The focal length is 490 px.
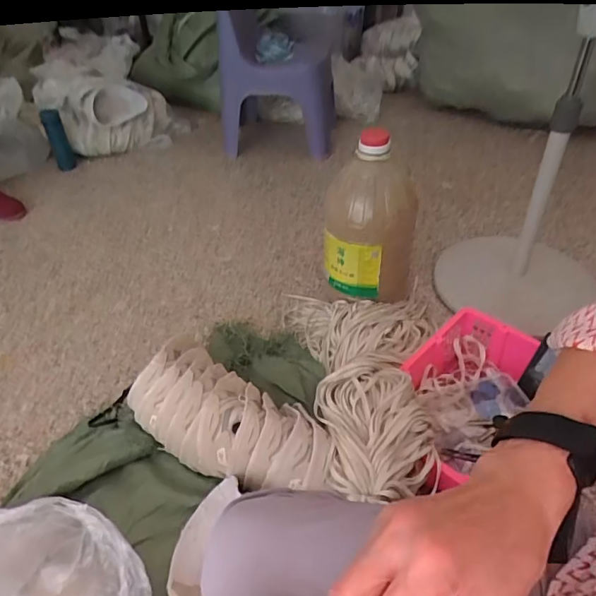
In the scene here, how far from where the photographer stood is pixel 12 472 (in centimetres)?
89.3

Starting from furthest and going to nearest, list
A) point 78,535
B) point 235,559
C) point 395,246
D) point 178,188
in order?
point 178,188
point 395,246
point 78,535
point 235,559

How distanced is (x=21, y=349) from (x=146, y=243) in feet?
1.387

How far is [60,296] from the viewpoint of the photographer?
1.202m

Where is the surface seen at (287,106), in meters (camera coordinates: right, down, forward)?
(-0.036, -0.630, 1.625)

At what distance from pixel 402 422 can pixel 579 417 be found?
1.591ft

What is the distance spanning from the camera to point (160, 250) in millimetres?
1339

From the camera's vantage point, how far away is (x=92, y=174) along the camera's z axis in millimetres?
1531

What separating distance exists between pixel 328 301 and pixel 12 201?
3.154 feet

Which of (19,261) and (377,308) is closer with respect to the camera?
(377,308)

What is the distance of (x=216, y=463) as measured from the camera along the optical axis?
0.810m

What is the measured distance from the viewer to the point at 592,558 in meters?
0.336

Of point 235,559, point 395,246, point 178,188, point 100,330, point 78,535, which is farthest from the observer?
point 178,188

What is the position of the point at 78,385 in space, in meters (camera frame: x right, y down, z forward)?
(-0.461, 0.184, 1.033)

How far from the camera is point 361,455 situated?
2.481ft

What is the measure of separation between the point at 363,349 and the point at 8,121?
124.8 centimetres

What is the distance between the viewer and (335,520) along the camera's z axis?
1.216 feet

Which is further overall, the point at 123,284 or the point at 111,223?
the point at 111,223

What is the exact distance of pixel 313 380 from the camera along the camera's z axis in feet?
3.375

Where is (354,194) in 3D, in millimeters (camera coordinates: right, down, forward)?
(126, -230, 1097)

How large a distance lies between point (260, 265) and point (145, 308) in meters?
0.331

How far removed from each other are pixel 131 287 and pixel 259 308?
1.068ft

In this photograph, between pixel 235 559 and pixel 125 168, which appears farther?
pixel 125 168
